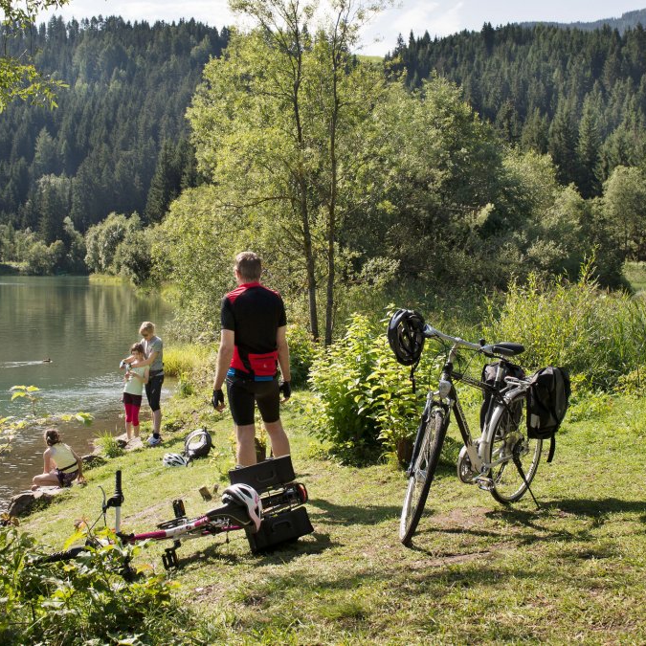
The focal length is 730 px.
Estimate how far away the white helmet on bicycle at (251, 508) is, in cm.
493.0
